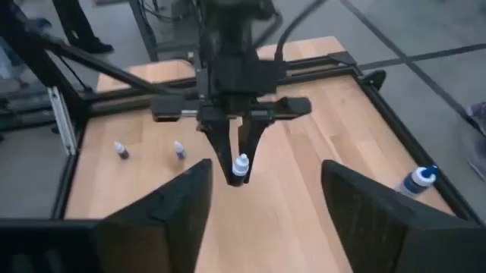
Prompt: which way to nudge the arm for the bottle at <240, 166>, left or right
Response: Pretty sure it's left.

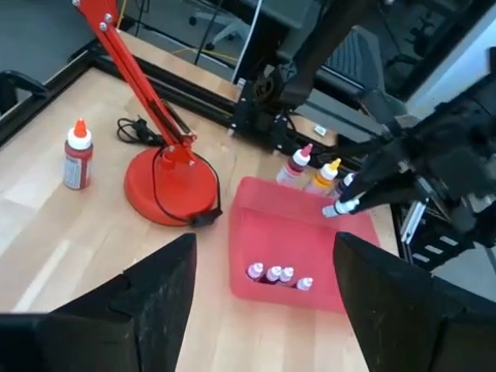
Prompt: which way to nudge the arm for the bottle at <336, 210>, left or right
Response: Pretty sure it's right.

